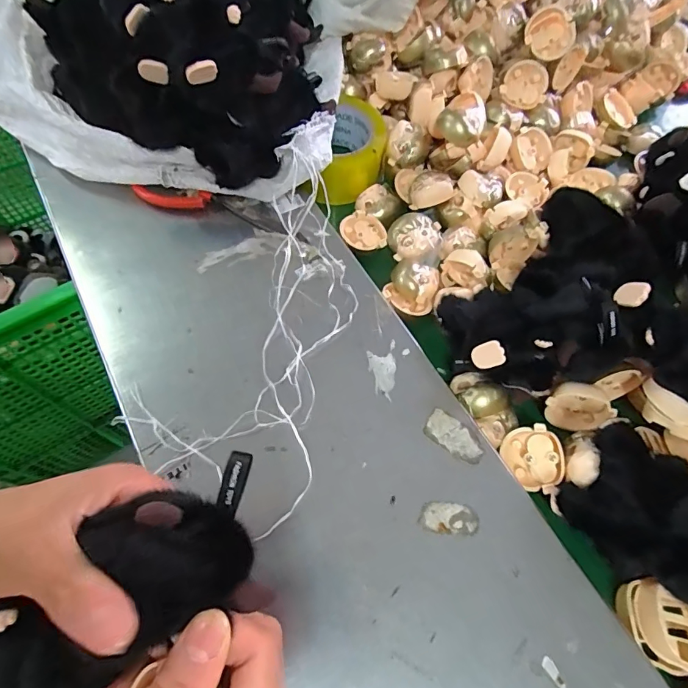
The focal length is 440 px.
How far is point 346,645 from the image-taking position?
286 mm

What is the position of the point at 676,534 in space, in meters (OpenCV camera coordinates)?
(0.209, 0.120, 0.278)

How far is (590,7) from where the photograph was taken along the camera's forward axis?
52.3 cm

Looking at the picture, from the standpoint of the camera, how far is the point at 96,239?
16.99 inches

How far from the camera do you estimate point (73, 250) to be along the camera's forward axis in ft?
1.39

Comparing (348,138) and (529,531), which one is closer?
(529,531)

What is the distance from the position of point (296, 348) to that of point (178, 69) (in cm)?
25.3

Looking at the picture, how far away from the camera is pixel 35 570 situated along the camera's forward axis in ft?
0.58

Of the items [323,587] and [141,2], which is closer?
[323,587]

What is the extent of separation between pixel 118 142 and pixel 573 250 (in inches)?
17.06

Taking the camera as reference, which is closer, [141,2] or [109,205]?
[141,2]

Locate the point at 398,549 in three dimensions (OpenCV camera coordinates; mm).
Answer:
(38, 144, 311)

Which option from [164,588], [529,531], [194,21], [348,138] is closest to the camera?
[164,588]

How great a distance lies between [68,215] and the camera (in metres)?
0.44

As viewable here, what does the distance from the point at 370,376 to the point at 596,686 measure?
0.25 metres

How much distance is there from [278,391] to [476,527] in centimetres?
18.0

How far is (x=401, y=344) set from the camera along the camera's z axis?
1.262 ft

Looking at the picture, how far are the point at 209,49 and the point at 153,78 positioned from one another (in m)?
0.06

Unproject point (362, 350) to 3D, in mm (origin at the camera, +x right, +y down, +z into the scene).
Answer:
(16, 6, 382)

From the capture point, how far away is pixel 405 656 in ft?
0.93

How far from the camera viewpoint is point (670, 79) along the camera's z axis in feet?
1.89

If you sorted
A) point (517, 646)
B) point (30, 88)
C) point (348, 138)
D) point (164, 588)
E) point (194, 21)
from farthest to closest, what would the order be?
point (348, 138)
point (30, 88)
point (194, 21)
point (517, 646)
point (164, 588)
